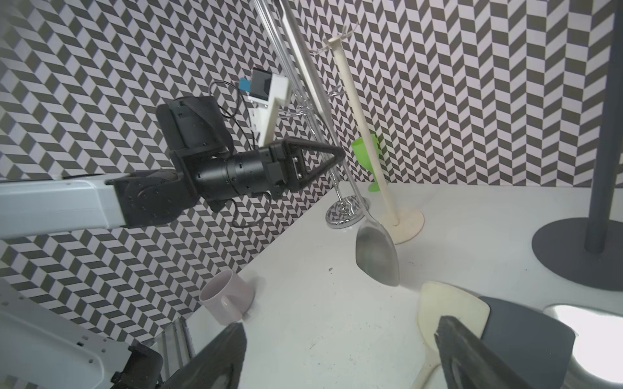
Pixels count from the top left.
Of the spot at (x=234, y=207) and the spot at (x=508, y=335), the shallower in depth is the spot at (x=508, y=335).
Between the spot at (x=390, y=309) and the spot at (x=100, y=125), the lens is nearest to the spot at (x=390, y=309).
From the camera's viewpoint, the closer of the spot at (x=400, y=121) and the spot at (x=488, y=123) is the spot at (x=488, y=123).
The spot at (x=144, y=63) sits 548 millimetres from the camera.
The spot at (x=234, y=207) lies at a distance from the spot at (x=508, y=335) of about 721 millimetres.
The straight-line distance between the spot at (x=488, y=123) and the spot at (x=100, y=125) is 884 millimetres.
